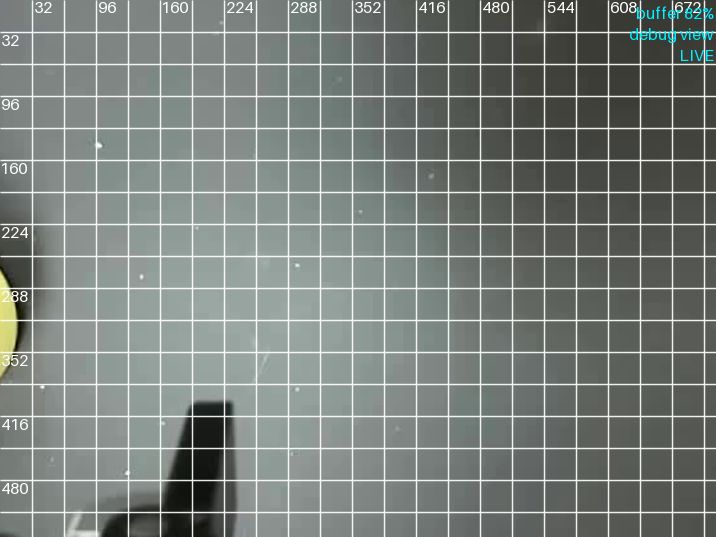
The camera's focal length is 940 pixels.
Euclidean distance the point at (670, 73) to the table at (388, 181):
4.9 in
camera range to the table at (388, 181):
16.2 in
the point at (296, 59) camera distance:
15.9 in
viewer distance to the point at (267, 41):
15.8 in
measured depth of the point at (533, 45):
15.8 in
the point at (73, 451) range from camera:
17.2 in
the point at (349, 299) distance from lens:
16.6 in
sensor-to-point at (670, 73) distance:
15.9 in
